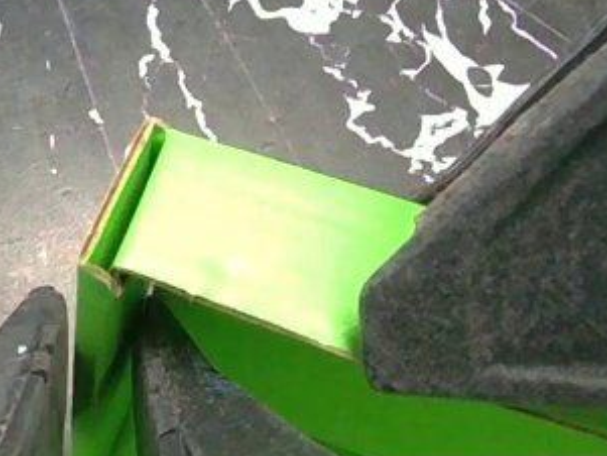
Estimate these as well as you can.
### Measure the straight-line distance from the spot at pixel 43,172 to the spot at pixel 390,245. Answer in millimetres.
110

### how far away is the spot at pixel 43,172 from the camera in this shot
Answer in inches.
7.6

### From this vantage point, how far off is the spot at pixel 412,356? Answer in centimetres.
9.5

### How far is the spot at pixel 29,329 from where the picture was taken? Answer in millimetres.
119

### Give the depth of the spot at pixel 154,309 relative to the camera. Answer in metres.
0.131

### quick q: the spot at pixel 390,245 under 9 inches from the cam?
Yes

